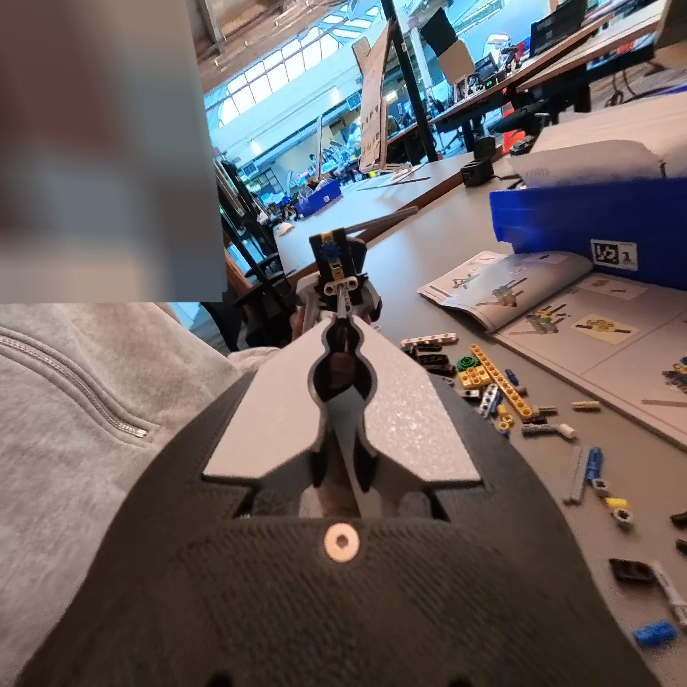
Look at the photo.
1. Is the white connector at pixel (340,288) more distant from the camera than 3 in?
Yes
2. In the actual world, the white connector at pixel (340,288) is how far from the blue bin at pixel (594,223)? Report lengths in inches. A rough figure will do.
10
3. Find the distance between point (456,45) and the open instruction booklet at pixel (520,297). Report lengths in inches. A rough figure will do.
116
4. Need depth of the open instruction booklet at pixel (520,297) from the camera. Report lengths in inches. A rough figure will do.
12
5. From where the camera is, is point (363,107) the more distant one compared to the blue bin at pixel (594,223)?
Yes
